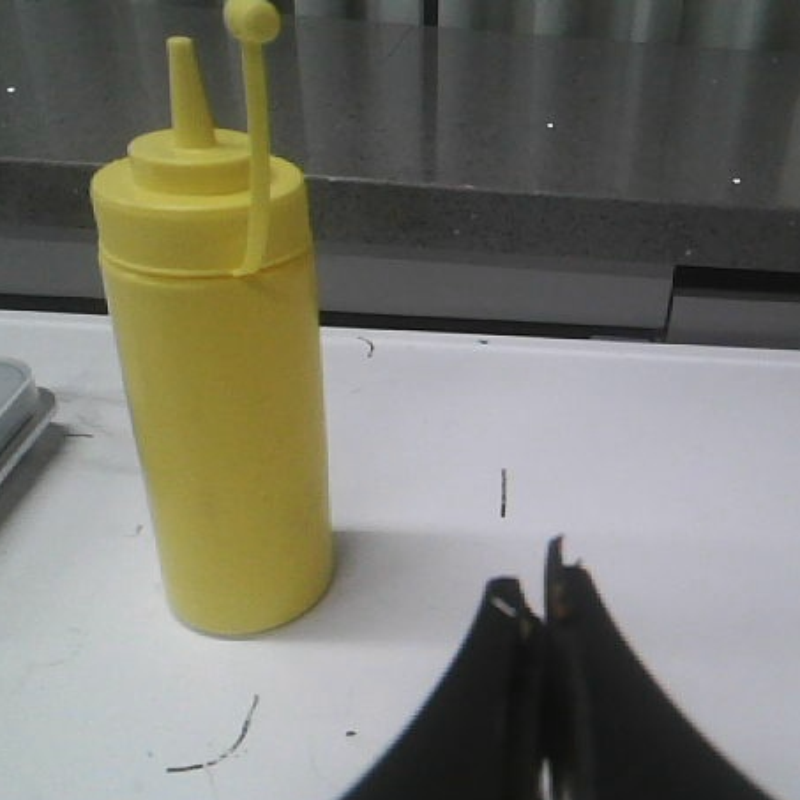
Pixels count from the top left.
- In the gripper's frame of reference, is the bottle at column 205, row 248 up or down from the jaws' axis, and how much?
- It's 2.6 centimetres up in the gripper's frame.
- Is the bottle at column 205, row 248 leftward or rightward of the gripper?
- Left, no doubt.
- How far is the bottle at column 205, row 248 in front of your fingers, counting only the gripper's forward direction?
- Something like 14.3 centimetres.
